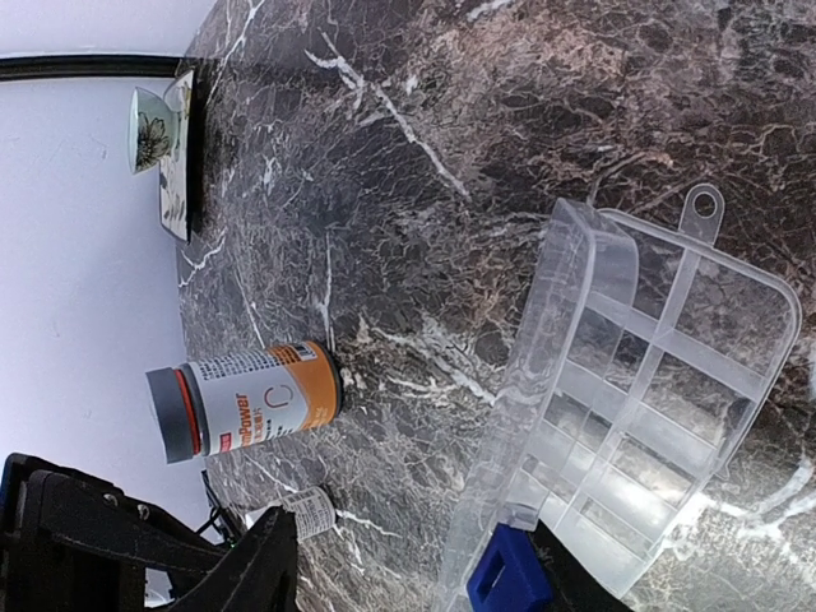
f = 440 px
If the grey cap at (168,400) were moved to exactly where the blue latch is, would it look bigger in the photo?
yes
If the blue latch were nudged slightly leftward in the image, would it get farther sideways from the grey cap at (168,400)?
no
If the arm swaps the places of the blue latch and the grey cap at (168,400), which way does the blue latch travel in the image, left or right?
left
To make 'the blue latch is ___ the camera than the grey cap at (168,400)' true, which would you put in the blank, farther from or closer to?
closer to
